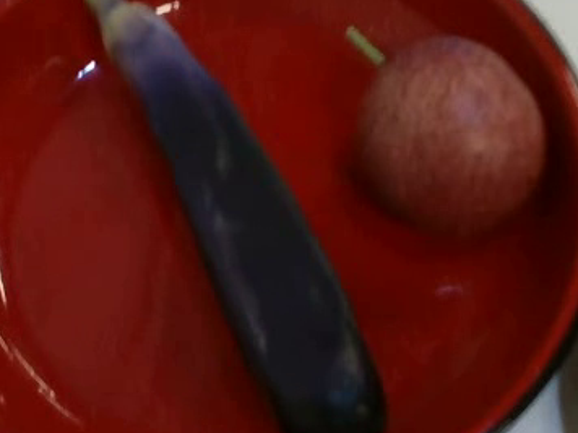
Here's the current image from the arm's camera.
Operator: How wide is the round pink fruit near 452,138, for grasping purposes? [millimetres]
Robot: 62
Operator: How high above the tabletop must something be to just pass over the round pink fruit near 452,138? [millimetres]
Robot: 62
